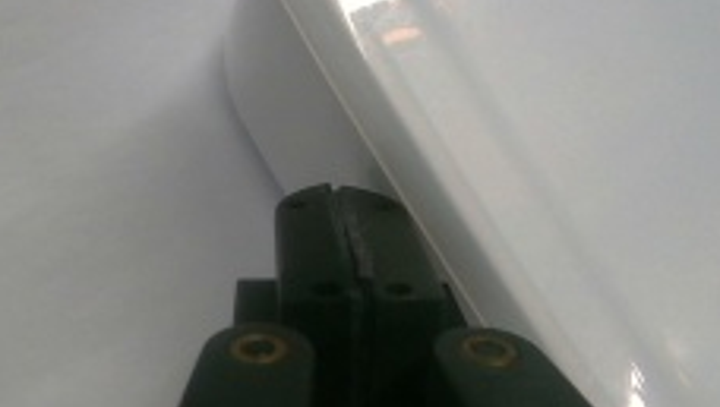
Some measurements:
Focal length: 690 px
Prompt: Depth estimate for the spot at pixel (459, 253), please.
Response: 122 mm.

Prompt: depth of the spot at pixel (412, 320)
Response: 83 mm.

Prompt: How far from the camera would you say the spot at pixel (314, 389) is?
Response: 71 mm.

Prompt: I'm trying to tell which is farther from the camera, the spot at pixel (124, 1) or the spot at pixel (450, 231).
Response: The spot at pixel (124, 1).

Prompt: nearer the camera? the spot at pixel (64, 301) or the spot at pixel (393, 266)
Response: The spot at pixel (393, 266).

